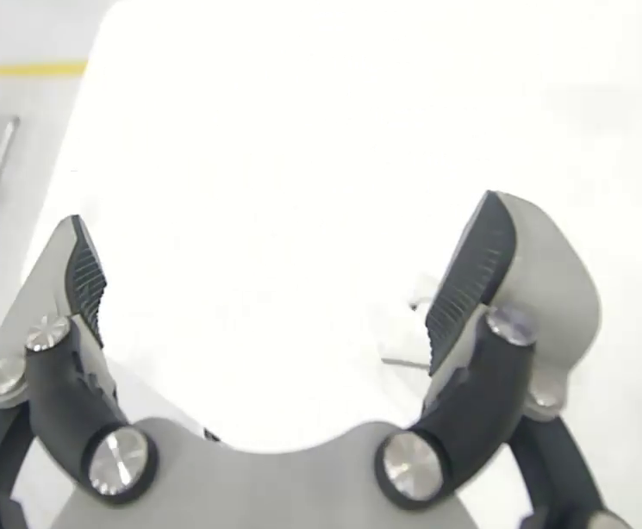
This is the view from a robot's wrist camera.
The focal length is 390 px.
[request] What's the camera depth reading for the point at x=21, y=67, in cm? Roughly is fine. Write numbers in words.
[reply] two hundred thirty-four centimetres
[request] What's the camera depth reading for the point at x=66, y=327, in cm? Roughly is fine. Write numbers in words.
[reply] eight centimetres
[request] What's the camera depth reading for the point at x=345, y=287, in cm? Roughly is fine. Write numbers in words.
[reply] thirty-nine centimetres
